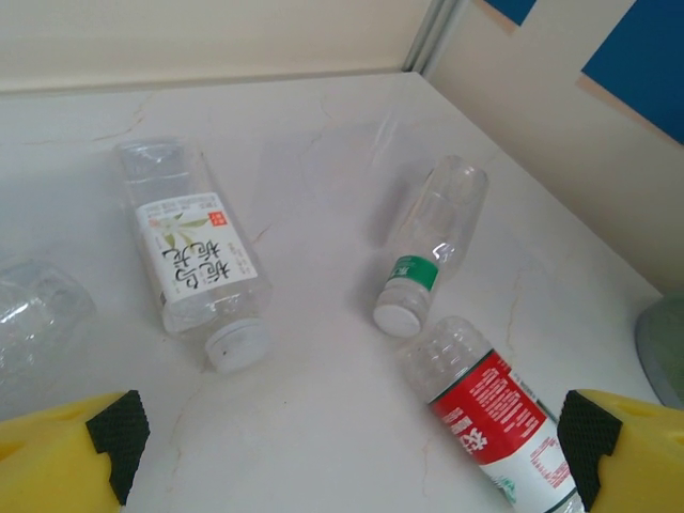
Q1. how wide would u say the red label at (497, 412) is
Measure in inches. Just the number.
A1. 2.1

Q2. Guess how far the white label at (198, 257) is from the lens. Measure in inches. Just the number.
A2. 10.9

